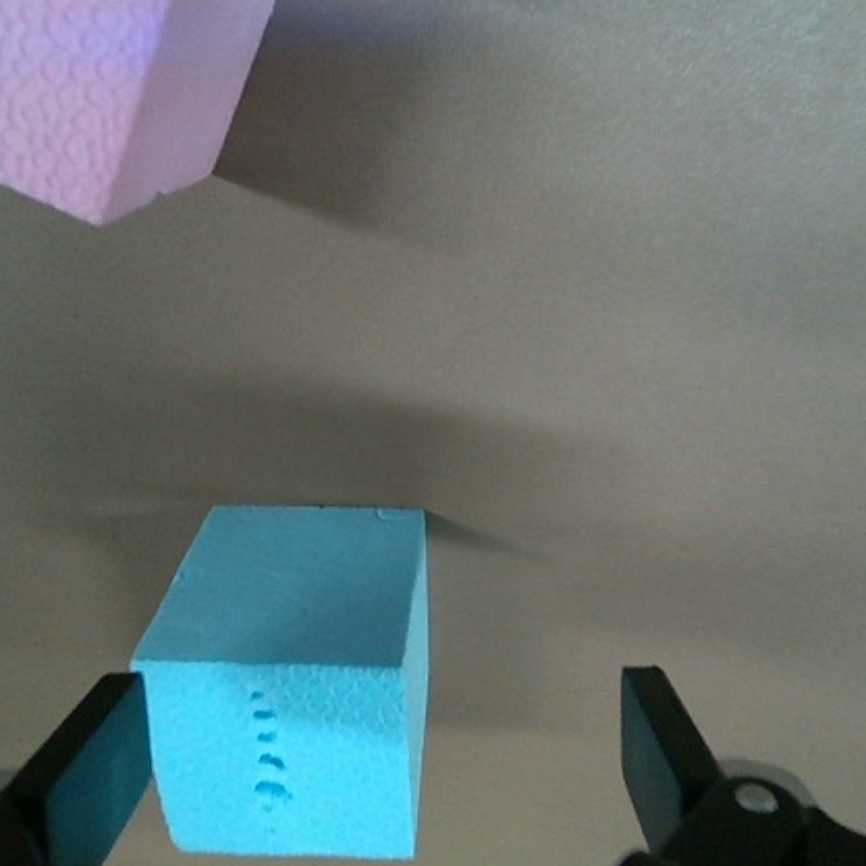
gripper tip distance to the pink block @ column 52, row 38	5.1 inches
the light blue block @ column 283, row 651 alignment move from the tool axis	left: 0.9 inches / up: 0.1 inches
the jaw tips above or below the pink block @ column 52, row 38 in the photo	below
